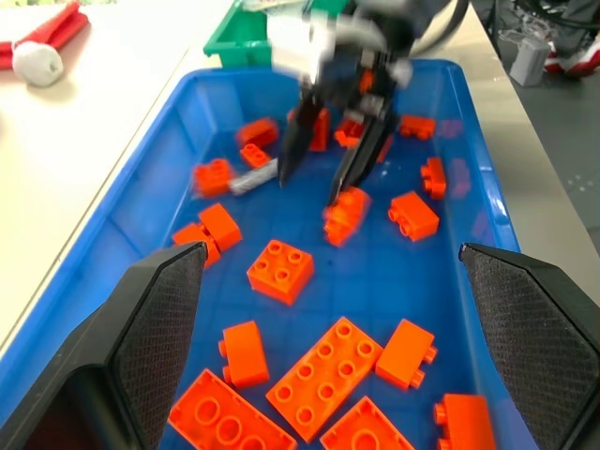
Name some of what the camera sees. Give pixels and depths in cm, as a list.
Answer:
- grey battery (251, 178): 28.3 cm

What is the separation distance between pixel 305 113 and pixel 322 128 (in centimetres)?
3.2

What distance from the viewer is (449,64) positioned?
28.4 cm

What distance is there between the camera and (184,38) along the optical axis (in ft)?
1.678

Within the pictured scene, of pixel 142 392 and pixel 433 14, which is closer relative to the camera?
pixel 142 392

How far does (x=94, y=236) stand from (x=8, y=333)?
97mm

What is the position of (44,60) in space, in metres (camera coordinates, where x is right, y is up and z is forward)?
(-0.314, 0.207, 0.441)

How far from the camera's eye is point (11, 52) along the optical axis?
0.477 meters

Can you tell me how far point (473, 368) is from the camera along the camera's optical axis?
0.605 ft

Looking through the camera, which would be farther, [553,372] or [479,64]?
[479,64]

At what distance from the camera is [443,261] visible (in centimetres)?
23.0

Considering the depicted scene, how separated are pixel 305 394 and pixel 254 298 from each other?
0.069m

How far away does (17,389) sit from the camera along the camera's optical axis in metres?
0.157

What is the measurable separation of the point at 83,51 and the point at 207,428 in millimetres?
560

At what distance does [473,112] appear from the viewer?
0.804 ft

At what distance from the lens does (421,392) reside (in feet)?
0.596

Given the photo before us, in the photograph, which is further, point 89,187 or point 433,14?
point 89,187

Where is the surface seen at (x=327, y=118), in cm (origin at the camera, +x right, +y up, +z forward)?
(2.2, 8.8, 29.4)
